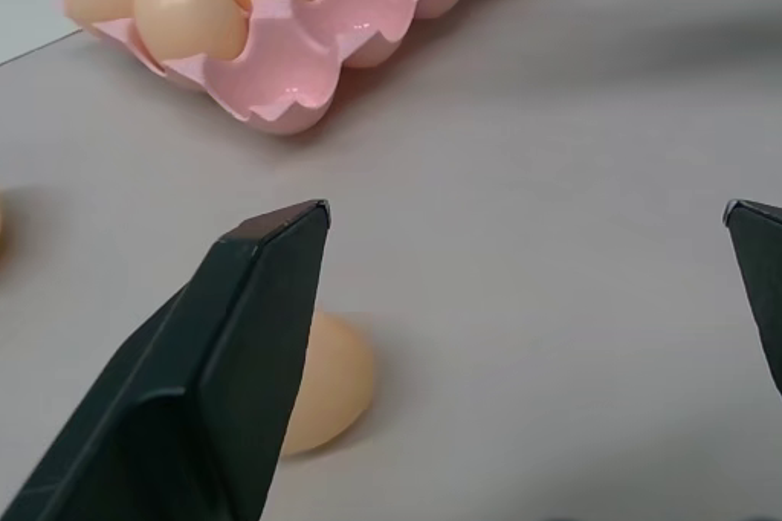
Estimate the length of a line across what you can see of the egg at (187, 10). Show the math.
True size ≈ 3.9 cm
Endpoints: (133, 12), (240, 9)
Apparent size = √((240 − 133)² + (12 − 9)²) = 107 px
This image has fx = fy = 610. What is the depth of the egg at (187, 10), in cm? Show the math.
Depth = focal length × true size / apparent size = 610 × 3.9 / 107 = 22.2 cm
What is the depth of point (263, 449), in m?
0.07
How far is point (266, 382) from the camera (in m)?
0.07
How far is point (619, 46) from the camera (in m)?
0.28
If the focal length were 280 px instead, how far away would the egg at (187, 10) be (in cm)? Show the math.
Depth = focal length × true size / apparent size = 280 × 3.9 / 107 = 10.2 cm
